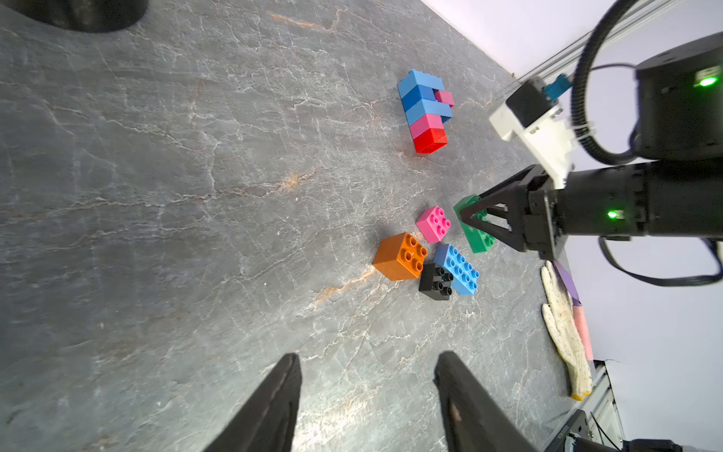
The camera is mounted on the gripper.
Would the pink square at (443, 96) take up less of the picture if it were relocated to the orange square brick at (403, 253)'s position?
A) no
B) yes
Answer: A
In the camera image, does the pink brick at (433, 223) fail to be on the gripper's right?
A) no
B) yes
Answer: A
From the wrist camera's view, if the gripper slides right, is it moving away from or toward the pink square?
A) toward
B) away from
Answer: A
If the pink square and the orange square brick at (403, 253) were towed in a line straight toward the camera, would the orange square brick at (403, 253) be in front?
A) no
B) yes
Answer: B
